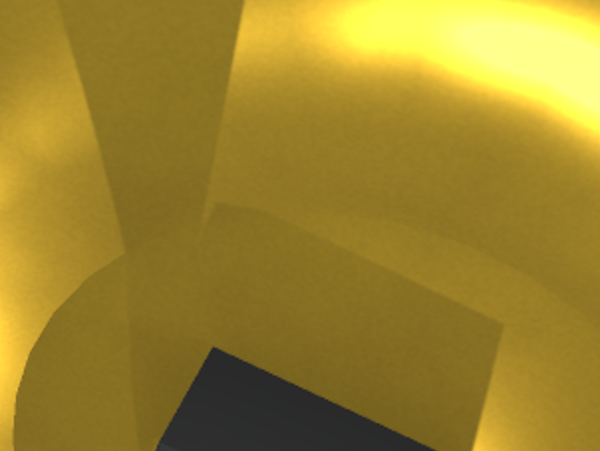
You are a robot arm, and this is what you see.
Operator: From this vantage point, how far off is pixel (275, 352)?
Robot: Roughly 5.4 inches.
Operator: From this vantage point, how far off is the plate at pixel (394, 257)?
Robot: Roughly 5.0 inches.
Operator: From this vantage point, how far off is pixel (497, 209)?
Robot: Roughly 4.6 inches.
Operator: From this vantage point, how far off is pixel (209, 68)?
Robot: Roughly 4.3 inches.
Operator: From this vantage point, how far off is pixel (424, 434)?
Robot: Roughly 5.4 inches.
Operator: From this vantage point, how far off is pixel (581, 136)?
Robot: Roughly 4.1 inches.
